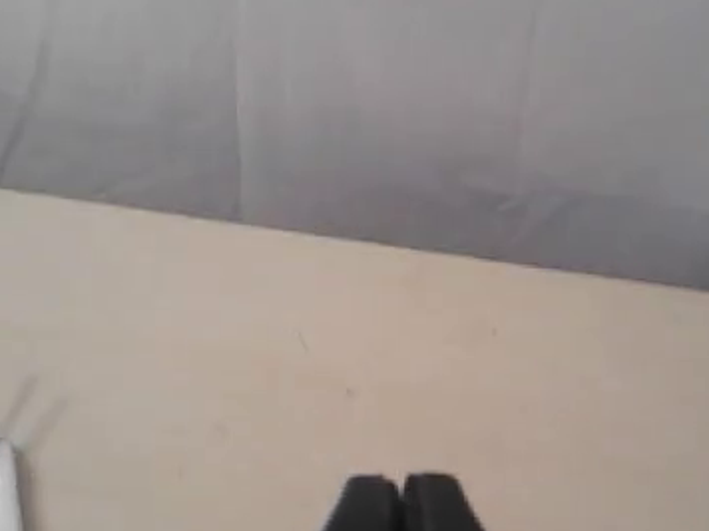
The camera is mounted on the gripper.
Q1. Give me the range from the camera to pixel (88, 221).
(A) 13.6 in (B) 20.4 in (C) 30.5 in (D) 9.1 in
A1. C

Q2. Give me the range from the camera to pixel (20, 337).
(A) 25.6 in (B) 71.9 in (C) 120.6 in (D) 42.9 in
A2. A

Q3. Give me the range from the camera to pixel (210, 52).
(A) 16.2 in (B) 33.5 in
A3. B

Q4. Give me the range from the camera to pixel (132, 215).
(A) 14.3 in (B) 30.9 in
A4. B

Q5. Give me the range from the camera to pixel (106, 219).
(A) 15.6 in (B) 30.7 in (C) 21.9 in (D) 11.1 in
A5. B

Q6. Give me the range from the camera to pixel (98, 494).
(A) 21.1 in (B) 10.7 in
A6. A

